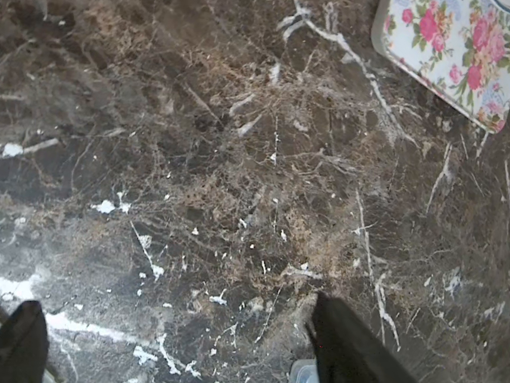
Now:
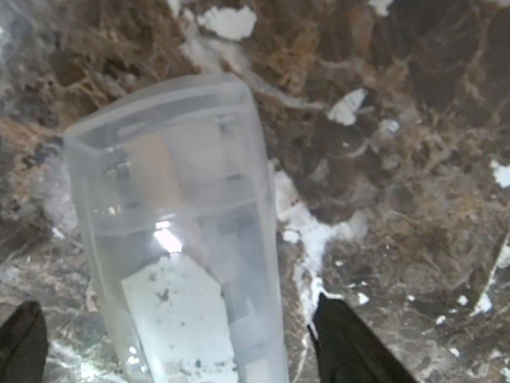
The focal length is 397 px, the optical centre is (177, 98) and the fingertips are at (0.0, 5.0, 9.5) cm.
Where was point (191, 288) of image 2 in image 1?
out of view
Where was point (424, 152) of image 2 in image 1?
[50, 221]
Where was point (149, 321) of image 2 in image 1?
out of view
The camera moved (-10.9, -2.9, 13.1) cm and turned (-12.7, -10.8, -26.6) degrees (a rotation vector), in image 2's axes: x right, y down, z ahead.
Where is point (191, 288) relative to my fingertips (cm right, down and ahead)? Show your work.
In image 1: out of view, so can't triangulate
Depth by eye ≈ 9.0 cm
Right of the camera ≈ 0.3 cm
Down from the camera ≈ 4.0 cm
Offset = (right, down, depth) - fingertips = (0.3, 4.0, 9.0) - (0.0, 5.0, 9.5) = (0.3, -1.0, -0.5) cm
Between the fingers? maybe
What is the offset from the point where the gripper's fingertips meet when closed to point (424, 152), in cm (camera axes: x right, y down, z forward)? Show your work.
In image 1: (50, 221)
Lens distortion: small
With the camera's turn undone = (50, 221) rotated by (12.7, 10.8, 26.6) degrees = (110, 81)
Parallax in x = 110 - 424 = -314 px
Pixels from centre = 110 - 177 = -67 px
Depth = (focal length × move right - pixels from centre × move ahead) / parallax = (397 × (-10.9) - (-67) × 13.1) / (-314) = (-4327.3 - (-877.7)) / (-314) = -3449.6 / (-314) = 11.0 cm
Right of the camera = (x - centre x) × depth / focal length = (424 - 177) × 11.0 / 397 = 6.8 cm
Down from the camera = (y - centre y) × depth / focal length = (152 - 98) × 11.0 / 397 = 1.5 cm
Offset = (right, down, depth) - fingertips = (6.8, 1.5, 11.0) - (0.0, 5.0, 9.5) = (6.8, -3.5, 1.5) cm
Between the fingers? no
